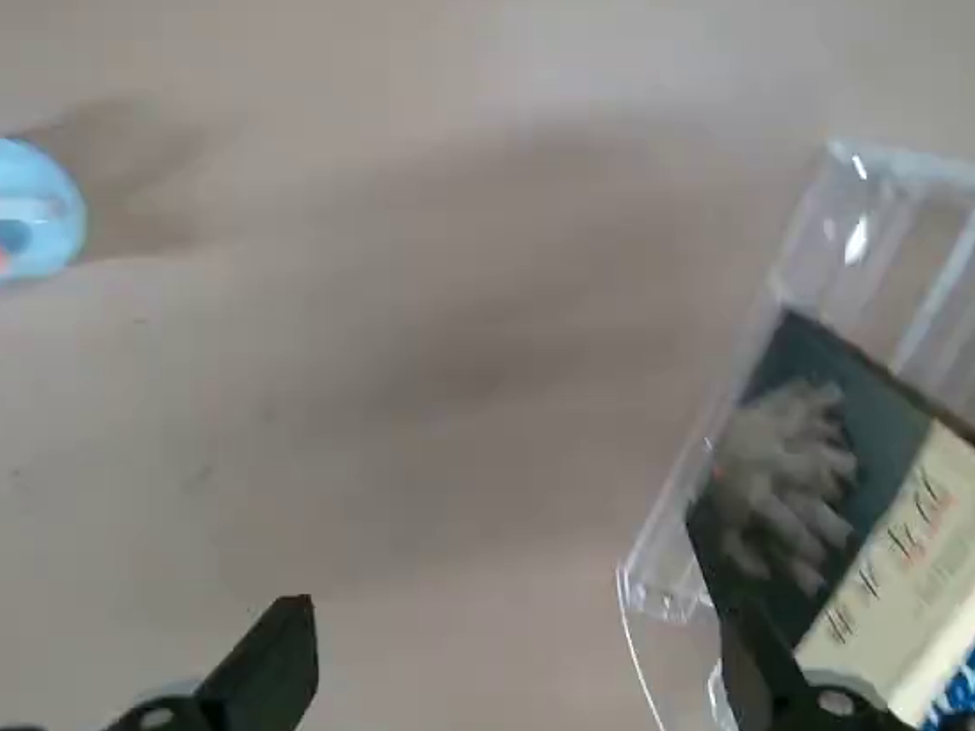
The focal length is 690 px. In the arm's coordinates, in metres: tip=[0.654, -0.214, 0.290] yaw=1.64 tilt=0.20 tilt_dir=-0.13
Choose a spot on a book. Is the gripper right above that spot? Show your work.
Book: pixel (829, 495)
Spot straight below the gripper: (567, 302)
Error right in the image: about 0.126 m
Error up in the image: about -0.062 m
Image right, in the arm's axes = (cos(yaw), sin(yaw)) = (cos(1.64), sin(1.64)) = (-0.069, 0.998)
Image up, in the arm's axes = (-sin(yaw), cos(yaw)) = (-0.998, -0.069)
Move = error right * image right + error up * image up = 0.126 * (-0.069, 0.998) + (-0.062) * (-0.998, -0.069) = (0.053, 0.130) m
Target = tip + move = (0.654, -0.214) + (0.053, 0.130) = (0.707, -0.084) m
Length of the move = sqrt(0.053^2 + 0.130^2) = 0.140 m
Lined up (within 0.02 m)? 0.140 >= 0.02, so no
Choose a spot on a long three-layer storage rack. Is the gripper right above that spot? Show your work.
Long three-layer storage rack: pixel (934, 244)
Spot straight below the gripper: (567, 302)
Error right in the image: about 0.215 m
Error up in the image: about 0.036 m
Image right, in the arm's axes = (cos(yaw), sin(yaw)) = (cos(1.64), sin(1.64)) = (-0.069, 0.998)
Image up, in the arm's axes = (-sin(yaw), cos(yaw)) = (-0.998, -0.069)
Move = error right * image right + error up * image up = 0.215 * (-0.069, 0.998) + 0.036 * (-0.998, -0.069) = (-0.051, 0.212) m
Target = tip + move = (0.654, -0.214) + (-0.051, 0.212) = (0.603, -0.002) m
Length of the move = sqrt((-0.051)^2 + 0.212^2) = 0.218 m
Lined up (within 0.02 m)? 0.218 >= 0.02, so no
